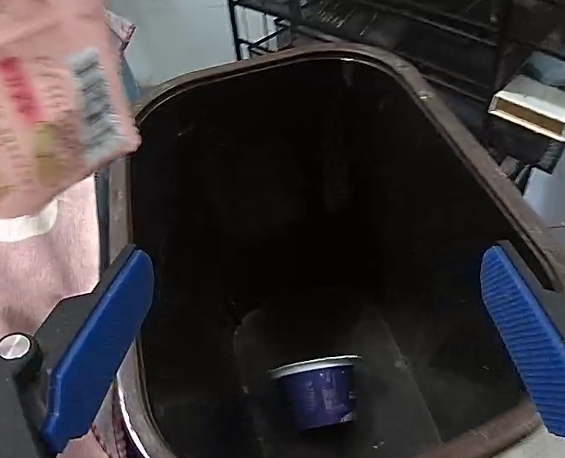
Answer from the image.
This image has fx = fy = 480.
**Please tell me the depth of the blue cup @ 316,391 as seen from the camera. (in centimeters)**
41.9

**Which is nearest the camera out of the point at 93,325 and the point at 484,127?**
point at 93,325

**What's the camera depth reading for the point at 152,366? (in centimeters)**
21.1

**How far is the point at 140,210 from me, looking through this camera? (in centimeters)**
28.0

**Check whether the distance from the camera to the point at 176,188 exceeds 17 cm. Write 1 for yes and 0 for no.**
1

